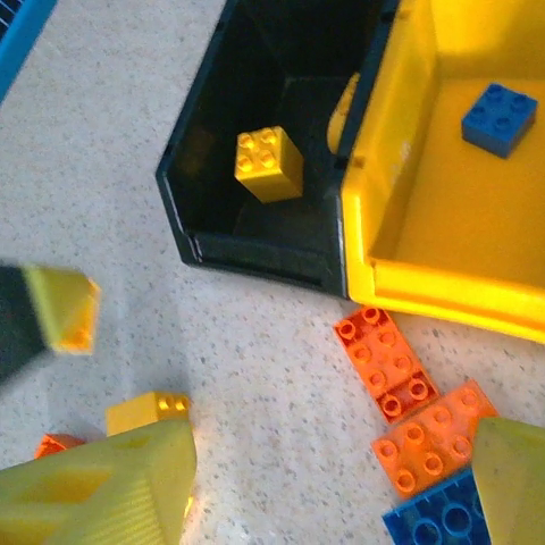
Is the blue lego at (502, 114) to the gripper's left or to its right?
Right
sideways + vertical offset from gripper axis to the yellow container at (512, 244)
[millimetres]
104 mm right, then 23 mm down
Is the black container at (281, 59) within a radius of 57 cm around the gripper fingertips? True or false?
True
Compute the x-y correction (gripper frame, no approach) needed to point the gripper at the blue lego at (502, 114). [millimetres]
100 mm right, then 44 mm up
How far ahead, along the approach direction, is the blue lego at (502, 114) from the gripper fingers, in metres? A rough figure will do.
0.20 m
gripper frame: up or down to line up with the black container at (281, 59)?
Up
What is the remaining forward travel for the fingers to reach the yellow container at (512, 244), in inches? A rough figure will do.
7 in
